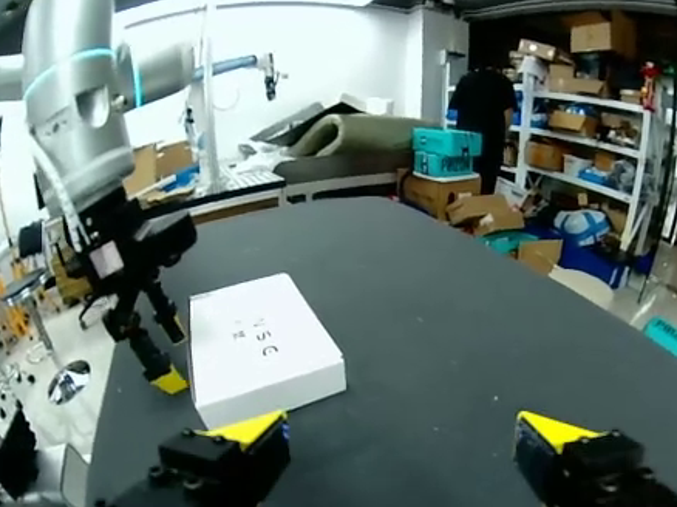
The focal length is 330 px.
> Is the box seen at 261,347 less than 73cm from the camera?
yes
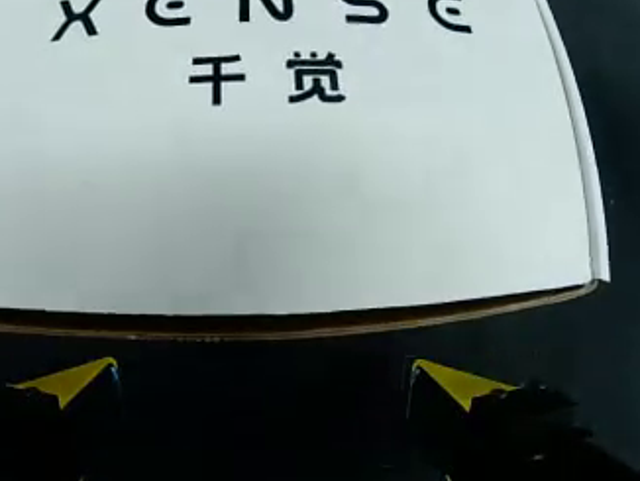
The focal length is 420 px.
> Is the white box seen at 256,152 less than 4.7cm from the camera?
no
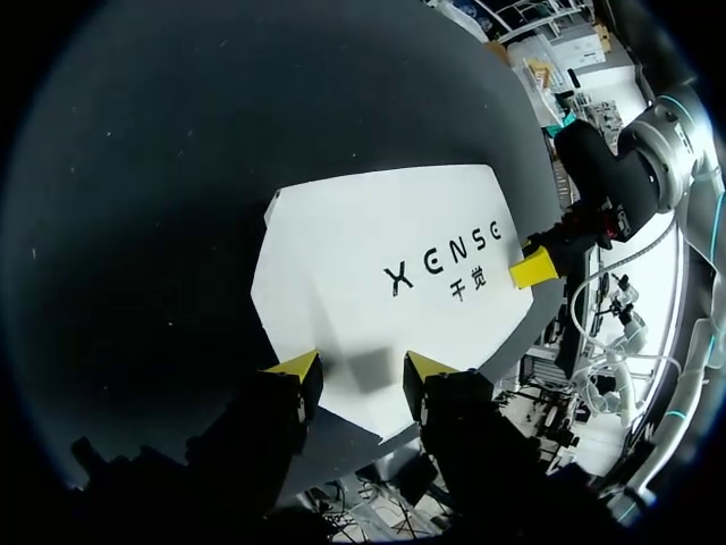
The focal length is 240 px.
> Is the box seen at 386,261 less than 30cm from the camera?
yes
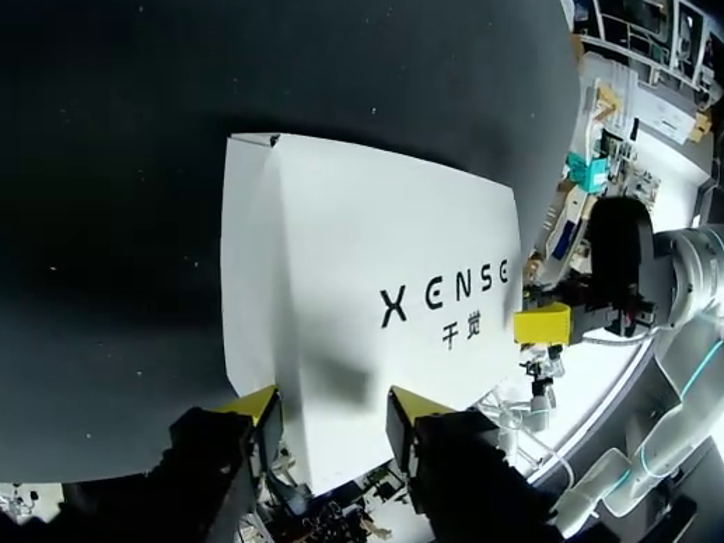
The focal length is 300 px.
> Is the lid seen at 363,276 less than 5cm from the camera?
no
